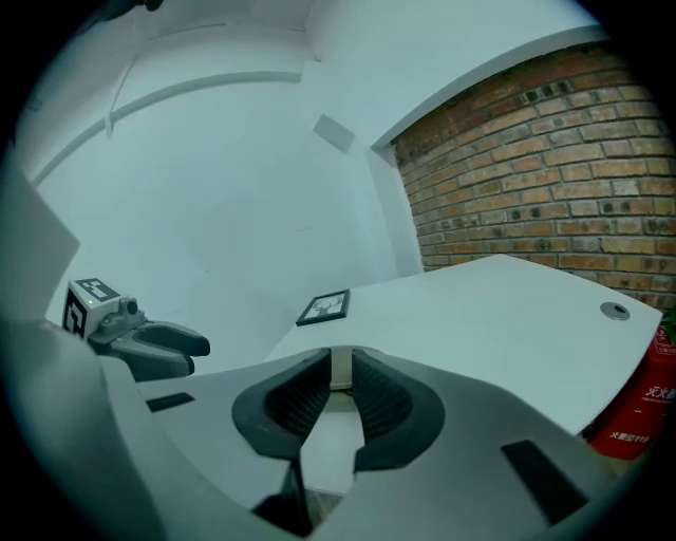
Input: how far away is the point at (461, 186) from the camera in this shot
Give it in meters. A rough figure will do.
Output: 0.55 m
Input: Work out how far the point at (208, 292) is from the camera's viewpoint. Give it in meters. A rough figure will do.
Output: 0.56 m
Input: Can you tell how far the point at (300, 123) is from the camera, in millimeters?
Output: 702 mm
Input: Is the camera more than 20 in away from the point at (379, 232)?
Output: Yes
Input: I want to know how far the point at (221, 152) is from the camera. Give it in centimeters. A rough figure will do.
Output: 55 cm
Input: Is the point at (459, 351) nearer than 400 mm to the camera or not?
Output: Yes
